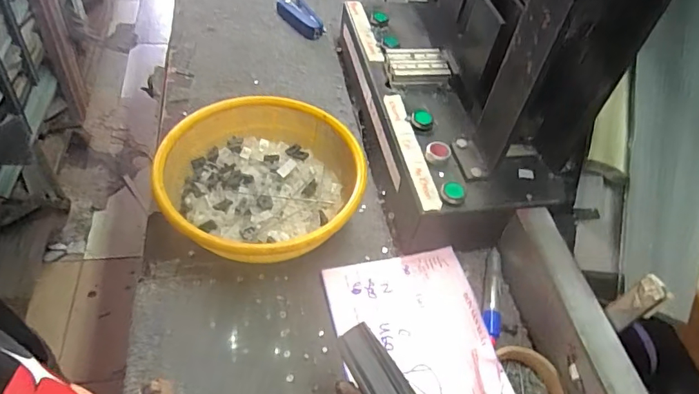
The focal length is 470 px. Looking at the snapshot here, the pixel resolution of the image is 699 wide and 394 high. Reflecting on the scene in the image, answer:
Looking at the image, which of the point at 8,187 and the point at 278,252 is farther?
the point at 8,187

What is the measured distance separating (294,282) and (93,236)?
4.052ft

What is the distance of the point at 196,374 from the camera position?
1.491ft

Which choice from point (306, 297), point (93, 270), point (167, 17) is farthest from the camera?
point (167, 17)

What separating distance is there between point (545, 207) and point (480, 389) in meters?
0.218

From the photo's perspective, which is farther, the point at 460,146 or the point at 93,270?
the point at 93,270

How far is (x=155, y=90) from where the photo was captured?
2.269 feet

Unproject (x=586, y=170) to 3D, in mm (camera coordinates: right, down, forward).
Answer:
(262, -29, 523)

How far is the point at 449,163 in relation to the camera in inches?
22.08

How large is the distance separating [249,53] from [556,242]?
548mm

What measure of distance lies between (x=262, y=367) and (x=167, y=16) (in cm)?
245.2

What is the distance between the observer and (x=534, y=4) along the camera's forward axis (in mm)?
439

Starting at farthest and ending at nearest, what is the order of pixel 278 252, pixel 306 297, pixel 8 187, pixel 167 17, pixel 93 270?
1. pixel 167 17
2. pixel 93 270
3. pixel 8 187
4. pixel 306 297
5. pixel 278 252

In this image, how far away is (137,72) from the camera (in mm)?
1931

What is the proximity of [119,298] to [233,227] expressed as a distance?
1.080m

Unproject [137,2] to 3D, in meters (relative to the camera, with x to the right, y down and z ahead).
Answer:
(-0.928, -0.849, 2.067)

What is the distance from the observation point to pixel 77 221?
4.966 ft

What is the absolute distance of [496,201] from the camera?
0.538 m

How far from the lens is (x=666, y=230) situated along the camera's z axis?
502 mm

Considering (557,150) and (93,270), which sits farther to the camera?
(93,270)

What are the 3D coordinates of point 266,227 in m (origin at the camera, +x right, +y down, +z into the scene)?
(-0.095, 0.035, 0.543)

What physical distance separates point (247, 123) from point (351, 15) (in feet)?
0.861

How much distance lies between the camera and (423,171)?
55.1 cm
